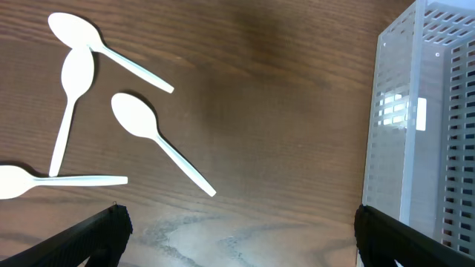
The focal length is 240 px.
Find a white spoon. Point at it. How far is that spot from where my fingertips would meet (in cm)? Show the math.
Where the fingertips would meet: pixel (237, 219), depth ≈ 9.5 cm
White spoon: pixel (134, 114), depth ≈ 29.6 cm
Forward = object depth − fingertip depth = 29.6 − 9.5 = 20.1 cm
Right of the fingertips ≈ -12.8 cm
Down from the fingertips ≈ -5.8 cm
Total distance = √(forward² + right² + down²) = √(20.1² + (-12.8)² + (-5.8)²) = 24.5 cm
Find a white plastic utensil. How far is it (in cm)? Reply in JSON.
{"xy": [18, 181], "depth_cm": 27.8}
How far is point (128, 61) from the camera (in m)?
0.304
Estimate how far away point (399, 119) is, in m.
0.251
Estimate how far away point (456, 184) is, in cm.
29.8
